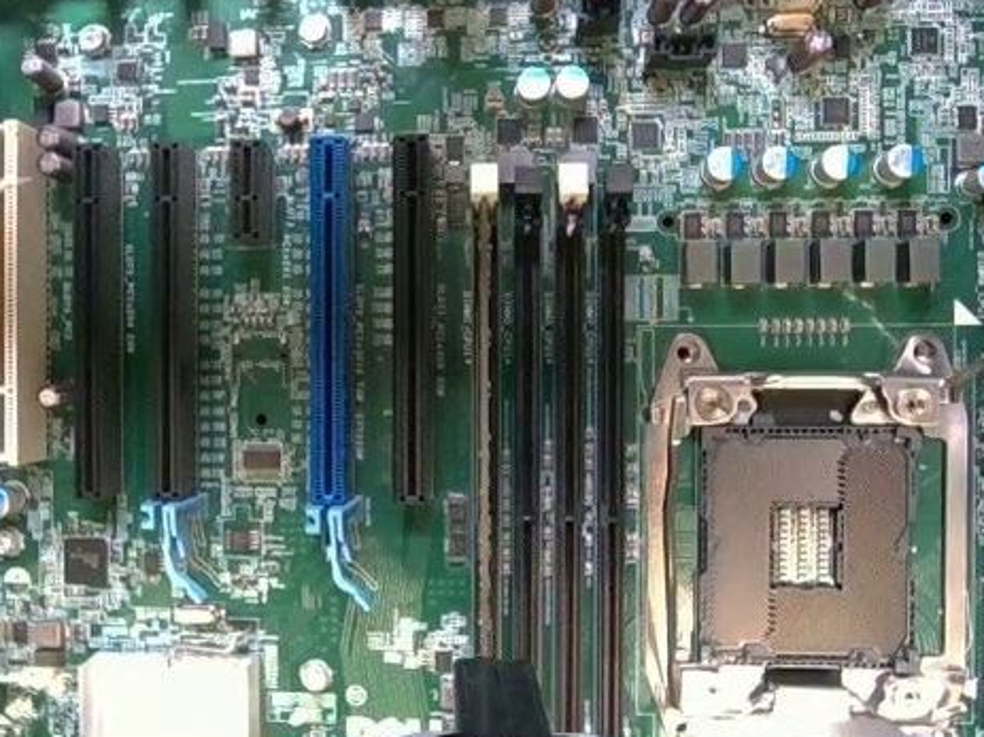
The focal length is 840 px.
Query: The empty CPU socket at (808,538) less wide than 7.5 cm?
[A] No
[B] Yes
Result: B
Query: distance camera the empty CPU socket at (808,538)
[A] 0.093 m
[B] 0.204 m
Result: B
